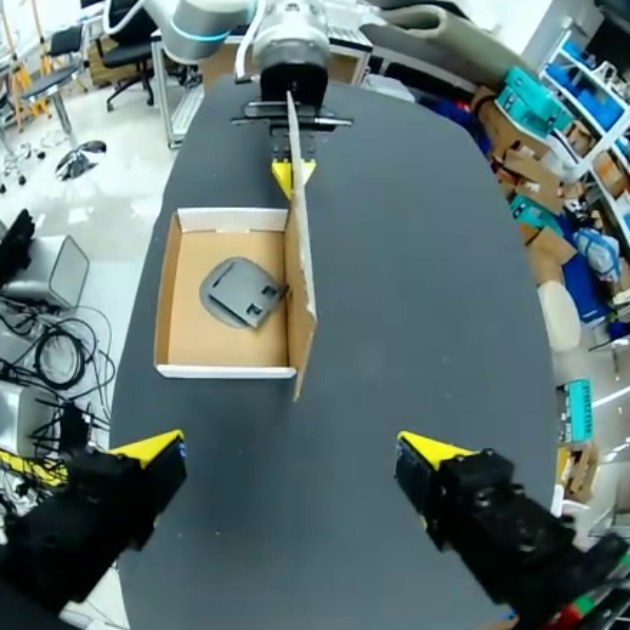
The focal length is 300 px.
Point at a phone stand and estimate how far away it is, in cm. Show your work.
Position in the image: (242, 291)
Edges: (219, 320), (260, 267)
Span in the image = √((260 - 219)² + (320 - 267)²) = 67 px
Physical span ≈ 7.8 cm
Distance = focal length × physical span / span in the image = 300 × 7.8 / 67 = 34.9 cm
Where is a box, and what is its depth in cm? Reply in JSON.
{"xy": [225, 371], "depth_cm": 29.1}
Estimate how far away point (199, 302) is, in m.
0.344
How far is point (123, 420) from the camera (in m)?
0.289
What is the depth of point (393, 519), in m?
0.287
